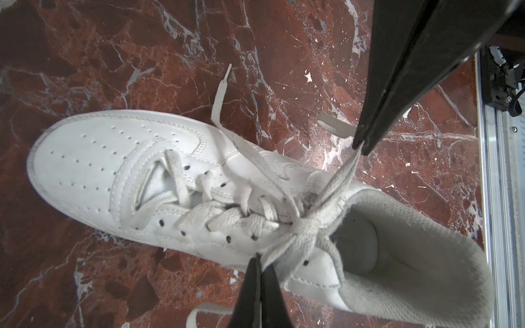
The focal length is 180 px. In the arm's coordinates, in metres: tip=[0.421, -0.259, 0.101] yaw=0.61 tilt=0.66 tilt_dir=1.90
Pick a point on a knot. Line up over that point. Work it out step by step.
Knot: at (303, 227)
Spot straight below the gripper: (240, 234)
Offset right in the image ≈ 0.016 m
Offset up in the image ≈ 0.022 m
Image right, in the arm's axes = (cos(yaw), sin(yaw)) = (cos(0.61), sin(0.61)) = (0.820, 0.573)
Image up, in the arm's axes = (-sin(yaw), cos(yaw)) = (-0.573, 0.820)
Move = offset right * image right + offset up * image up = 0.016 * (0.820, 0.573) + 0.022 * (-0.573, 0.820) = (0.001, 0.027) m
Goal = tip + move = (0.421, -0.259) + (0.001, 0.027) = (0.422, -0.232) m
Distance to move = sqrt(0.001^2 + 0.027^2) = 0.027 m
Lined up already (within 0.02 m)? 0.027 >= 0.02, so no
